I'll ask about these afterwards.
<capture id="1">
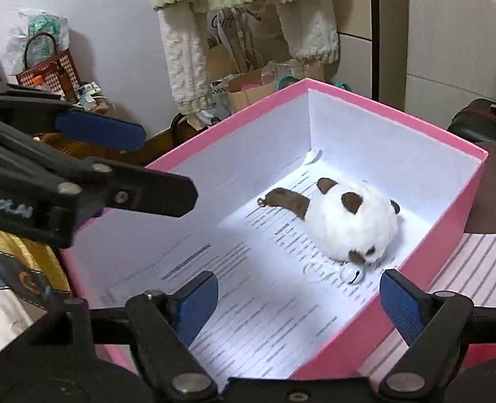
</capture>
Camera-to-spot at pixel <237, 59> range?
1.5 m.
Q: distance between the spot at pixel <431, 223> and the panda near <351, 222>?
0.1 m.
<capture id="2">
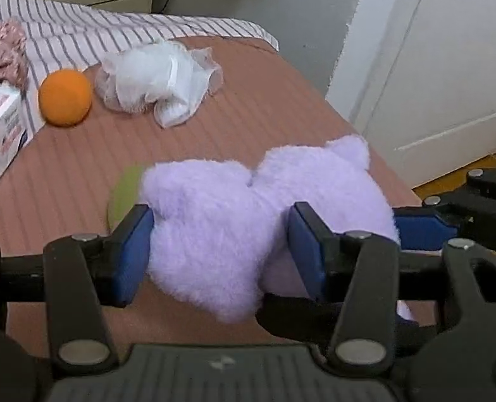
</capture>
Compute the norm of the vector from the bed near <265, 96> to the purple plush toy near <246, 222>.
0.3 m.
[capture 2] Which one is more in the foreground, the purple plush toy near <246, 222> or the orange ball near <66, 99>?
The purple plush toy.
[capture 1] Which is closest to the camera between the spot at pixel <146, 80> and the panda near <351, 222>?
The panda near <351, 222>.
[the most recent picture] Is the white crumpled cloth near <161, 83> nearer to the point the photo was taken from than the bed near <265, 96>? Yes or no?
Yes.
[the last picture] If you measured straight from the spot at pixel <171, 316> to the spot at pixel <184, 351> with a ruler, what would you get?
0.2 m.
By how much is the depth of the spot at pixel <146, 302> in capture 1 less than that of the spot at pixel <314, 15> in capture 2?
0.6 m.
